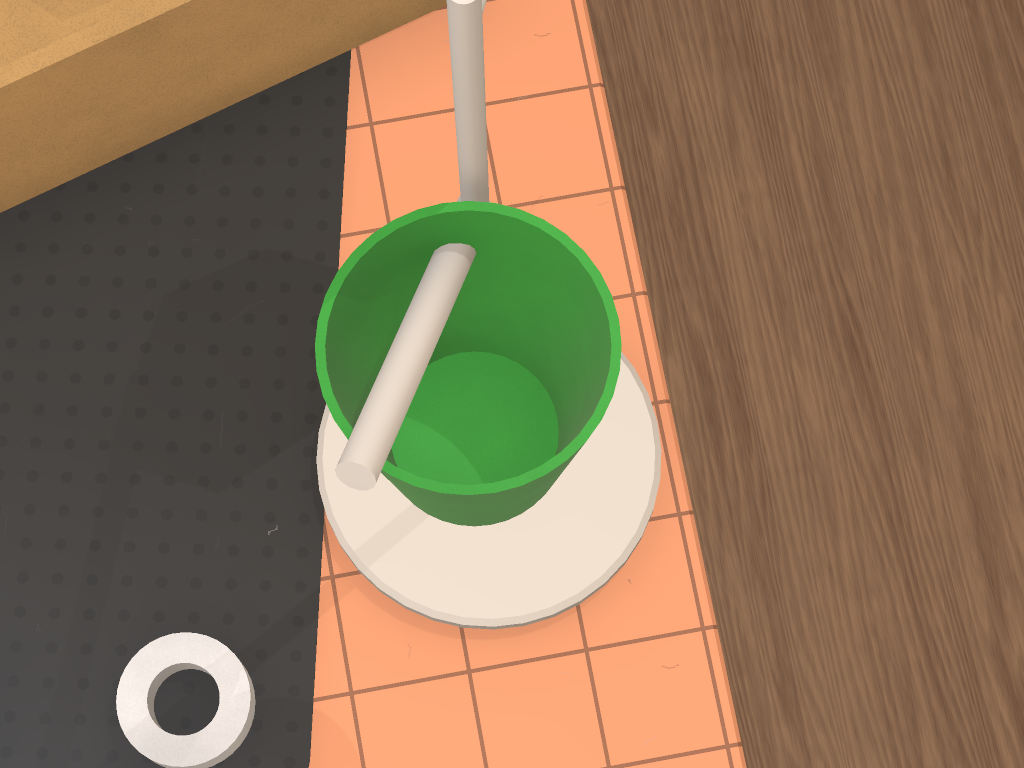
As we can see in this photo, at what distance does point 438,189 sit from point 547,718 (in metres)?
0.257

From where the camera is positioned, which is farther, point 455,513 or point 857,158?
point 857,158

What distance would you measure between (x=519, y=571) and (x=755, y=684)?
0.950m

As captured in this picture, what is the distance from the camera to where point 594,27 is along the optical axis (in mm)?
2081

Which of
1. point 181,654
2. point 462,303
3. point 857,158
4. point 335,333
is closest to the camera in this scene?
point 335,333

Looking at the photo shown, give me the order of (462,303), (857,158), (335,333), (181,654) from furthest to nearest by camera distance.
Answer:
(857,158) > (181,654) > (462,303) > (335,333)

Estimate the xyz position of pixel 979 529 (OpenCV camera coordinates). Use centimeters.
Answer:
(40.7, 12.7, 195.4)

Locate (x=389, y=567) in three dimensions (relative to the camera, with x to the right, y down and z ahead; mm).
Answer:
(-55, 82, 1008)

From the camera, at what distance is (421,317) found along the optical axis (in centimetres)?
66.5

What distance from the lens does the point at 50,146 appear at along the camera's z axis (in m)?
1.029

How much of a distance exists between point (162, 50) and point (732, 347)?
1069mm

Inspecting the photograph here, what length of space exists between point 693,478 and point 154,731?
1.035 meters

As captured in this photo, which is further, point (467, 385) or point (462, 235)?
point (467, 385)

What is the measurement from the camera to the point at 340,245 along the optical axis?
1066mm

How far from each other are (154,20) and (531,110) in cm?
20.2

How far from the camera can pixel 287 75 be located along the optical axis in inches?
42.60

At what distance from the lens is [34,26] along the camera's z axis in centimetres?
109.0

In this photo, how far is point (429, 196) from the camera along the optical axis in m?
1.072

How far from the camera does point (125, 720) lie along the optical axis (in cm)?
98.5

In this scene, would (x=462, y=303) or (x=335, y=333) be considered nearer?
(x=335, y=333)

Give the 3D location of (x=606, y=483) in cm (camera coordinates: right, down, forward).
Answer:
(4.3, 4.5, 101.8)

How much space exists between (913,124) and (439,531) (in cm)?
115.7

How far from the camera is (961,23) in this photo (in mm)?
2081
